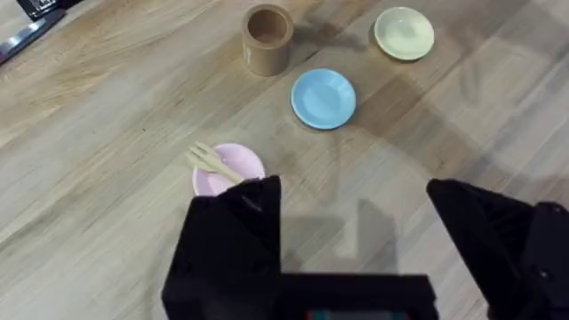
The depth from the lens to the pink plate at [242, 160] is 14.5 inches.
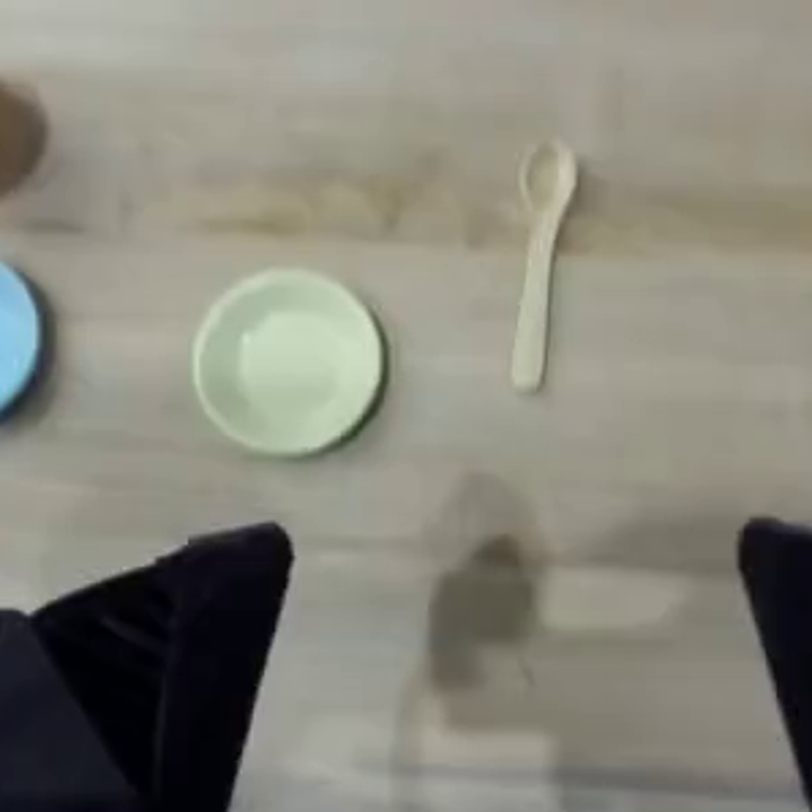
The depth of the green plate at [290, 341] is 16.7 inches.
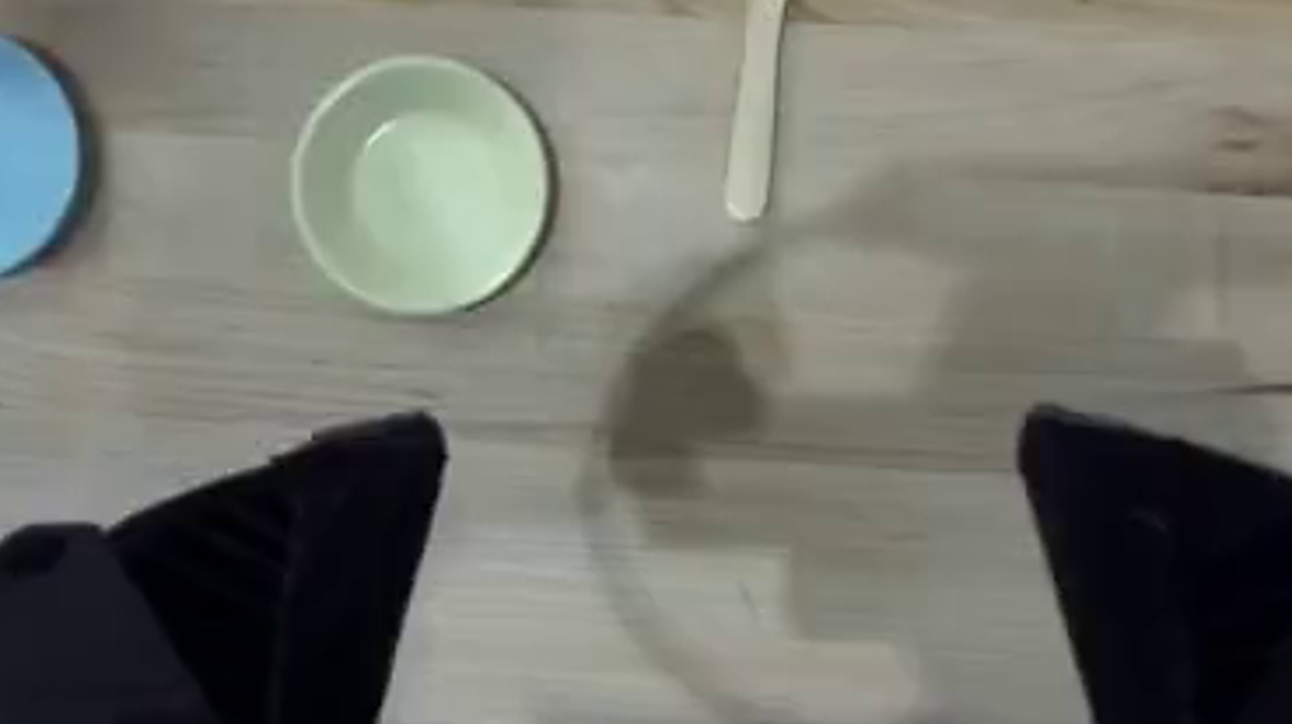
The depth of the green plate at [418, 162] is 15.7 inches.
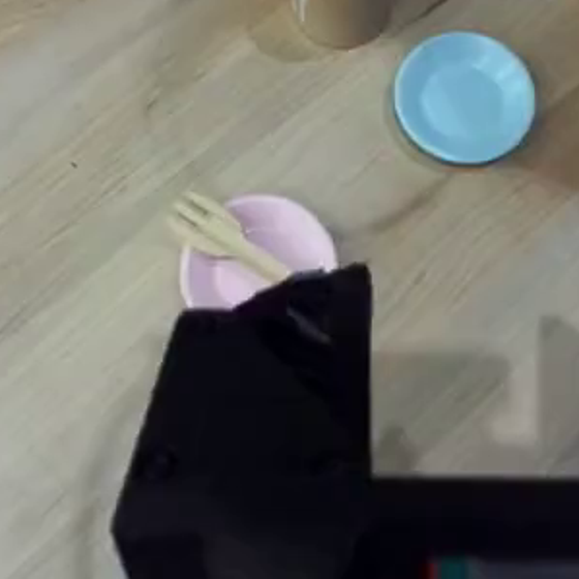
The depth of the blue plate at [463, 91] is 15.8 inches.
